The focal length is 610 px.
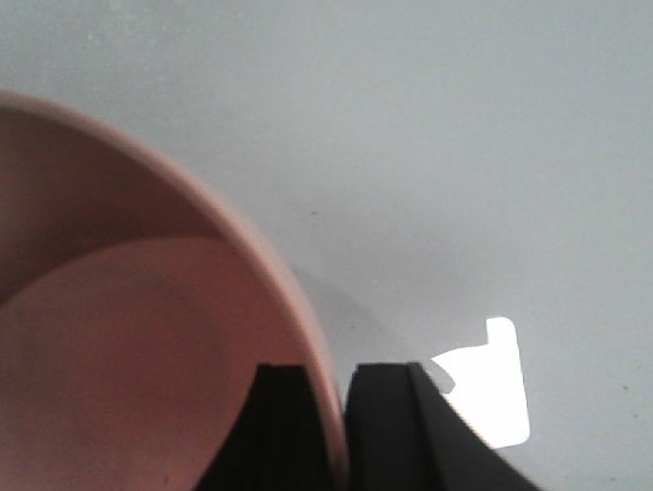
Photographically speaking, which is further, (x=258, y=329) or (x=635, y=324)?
(x=635, y=324)

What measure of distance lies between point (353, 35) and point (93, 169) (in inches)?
3.39

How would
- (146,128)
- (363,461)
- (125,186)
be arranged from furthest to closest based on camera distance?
(146,128) → (125,186) → (363,461)

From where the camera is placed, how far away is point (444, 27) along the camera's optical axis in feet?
0.604

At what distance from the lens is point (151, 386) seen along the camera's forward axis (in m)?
0.169

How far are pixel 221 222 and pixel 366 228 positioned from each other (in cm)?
4.4

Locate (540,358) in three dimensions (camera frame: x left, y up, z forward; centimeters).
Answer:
(-6.6, -3.5, 18.8)

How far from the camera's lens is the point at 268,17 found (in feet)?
0.600

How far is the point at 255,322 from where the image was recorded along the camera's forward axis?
0.166 meters

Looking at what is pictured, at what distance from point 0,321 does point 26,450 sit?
35 mm

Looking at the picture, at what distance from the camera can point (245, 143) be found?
0.600 feet

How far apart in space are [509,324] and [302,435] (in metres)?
0.118

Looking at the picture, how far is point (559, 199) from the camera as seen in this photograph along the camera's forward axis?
186 millimetres

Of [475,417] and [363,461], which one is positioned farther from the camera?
[475,417]

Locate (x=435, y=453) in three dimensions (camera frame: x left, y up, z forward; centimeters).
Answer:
(-1.4, -2.7, 8.0)

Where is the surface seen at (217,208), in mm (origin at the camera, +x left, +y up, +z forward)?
(32, 11, 182)

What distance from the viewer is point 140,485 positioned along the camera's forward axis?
168 millimetres

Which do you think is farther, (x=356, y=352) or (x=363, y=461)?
(x=356, y=352)

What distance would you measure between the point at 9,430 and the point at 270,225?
0.090m

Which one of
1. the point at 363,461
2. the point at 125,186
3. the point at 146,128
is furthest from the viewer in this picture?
the point at 146,128

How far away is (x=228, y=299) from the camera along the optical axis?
0.166m

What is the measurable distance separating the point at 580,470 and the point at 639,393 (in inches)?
1.18

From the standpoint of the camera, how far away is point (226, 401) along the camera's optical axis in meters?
0.167
